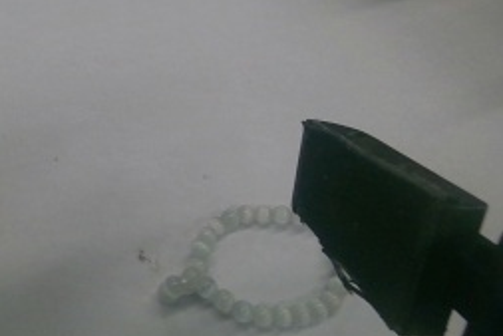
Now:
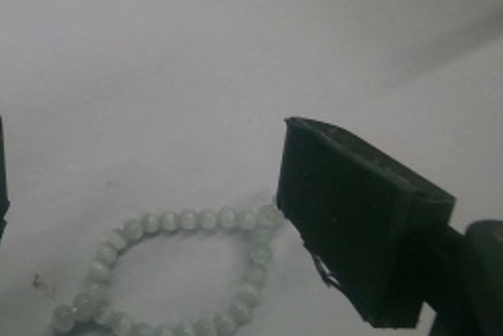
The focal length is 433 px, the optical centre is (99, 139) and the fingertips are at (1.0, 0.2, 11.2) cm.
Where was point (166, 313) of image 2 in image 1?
[261, 295]
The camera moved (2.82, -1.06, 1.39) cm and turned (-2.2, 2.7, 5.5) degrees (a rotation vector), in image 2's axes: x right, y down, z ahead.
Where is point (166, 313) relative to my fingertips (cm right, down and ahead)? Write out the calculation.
In image 1: (261, 295)
Lens distortion: small
Without the rotation = (261, 295) rotated by (2.2, -2.7, -5.5) degrees = (249, 259)
Shift in x = 249 - 166 = 83 px
Pixels from centre = 249 - 99 = 150 px
Depth = (focal length · move right - pixels from centre · move ahead) / shift = (433 · 2.82 - 150 · 1.39) / 83 = (1221.06 - 208.5) / 83 = 1012.56 / 83 = 12.2 cm
Right of the camera = (x - centre x) · depth / focal length = (166 - 99) · 12.2 / 433 = 1.9 cm
Down from the camera = (y - centre y) · depth / focal length = (313 - 139) · 12.2 / 433 = 4.9 cm
From the fingertips = (right, down, depth) - fingertips = (1.9, 4.9, 12.2) - (1.0, 0.2, 11.2) = (0.9, 4.7, 1.0) cm
If I closed now, would that point be between the fingertips? no
